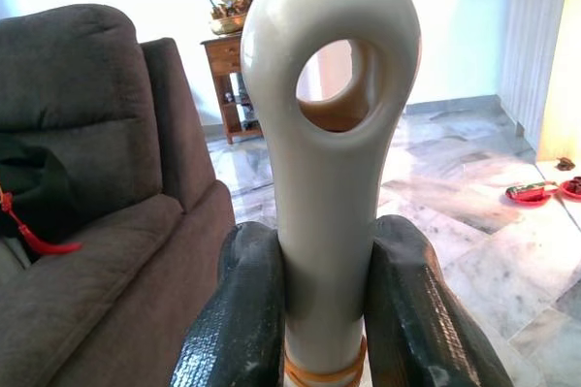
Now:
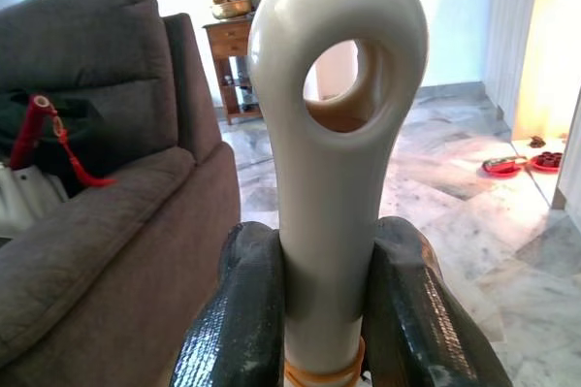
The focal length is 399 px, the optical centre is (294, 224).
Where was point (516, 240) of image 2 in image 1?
[554, 285]
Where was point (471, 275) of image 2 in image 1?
[507, 331]
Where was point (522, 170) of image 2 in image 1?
[552, 197]
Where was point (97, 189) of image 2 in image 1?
[57, 258]
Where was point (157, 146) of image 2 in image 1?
[136, 197]
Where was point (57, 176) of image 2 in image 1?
[16, 238]
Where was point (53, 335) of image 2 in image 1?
out of view
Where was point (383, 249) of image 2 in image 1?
on the gripper
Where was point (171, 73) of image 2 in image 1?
[151, 109]
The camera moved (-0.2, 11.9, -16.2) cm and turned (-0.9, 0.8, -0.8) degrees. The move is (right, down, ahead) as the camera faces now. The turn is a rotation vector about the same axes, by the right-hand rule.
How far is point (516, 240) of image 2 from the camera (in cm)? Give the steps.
Same point in image 1: (554, 285)
Lens distortion: small
Corrected for the turn = (554, 285) rotated by (0.9, -0.8, 0.8) degrees = (545, 282)
Parallax in y = 282 - 240 = 42 px
Pixels from centre = 282 - 224 = 58 px
Depth = (focal length * move down - pixels from centre * move ahead) / parallax = (399 * 11.9 - 58 * (-16.2)) / 42 = (4748.1 - (-939.6)) / 42 = 5687.7 / 42 = 135.4 cm
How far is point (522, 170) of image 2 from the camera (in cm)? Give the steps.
Same point in image 1: (552, 197)
Lens distortion: small
Corrected for the turn = (552, 197) rotated by (0.9, -0.8, 0.8) degrees = (545, 195)
Parallax in y = 195 - 170 = 25 px
Pixels from centre = 195 - 224 = -29 px
Depth = (focal length * move down - pixels from centre * move ahead) / parallax = (399 * 11.9 - (-29) * (-16.2)) / 25 = (4748.1 - 469.8) / 25 = 4278.3 / 25 = 171.1 cm
